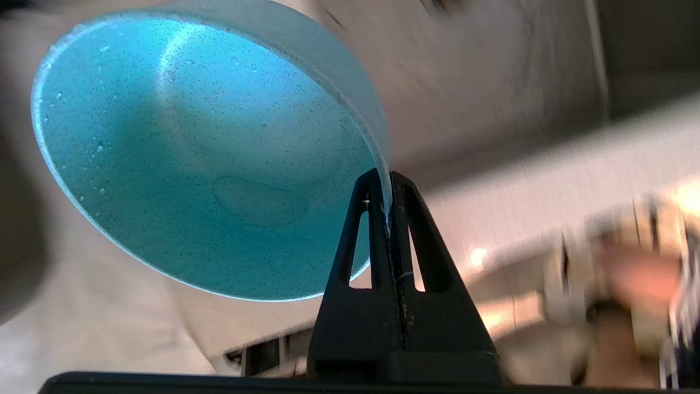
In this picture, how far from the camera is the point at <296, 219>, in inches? Approximately 6.8 inches.
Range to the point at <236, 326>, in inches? Approximately 16.6 inches.
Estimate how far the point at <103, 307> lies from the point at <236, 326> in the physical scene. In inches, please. Approximately 5.8 inches.
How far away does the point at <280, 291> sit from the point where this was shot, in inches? Approximately 6.0 inches.
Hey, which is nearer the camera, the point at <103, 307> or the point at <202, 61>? The point at <202, 61>.
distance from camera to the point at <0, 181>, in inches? Approximately 13.8 inches.
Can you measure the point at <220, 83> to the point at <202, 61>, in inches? Approximately 0.4 inches.
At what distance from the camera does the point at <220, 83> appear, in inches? Approximately 5.6 inches.
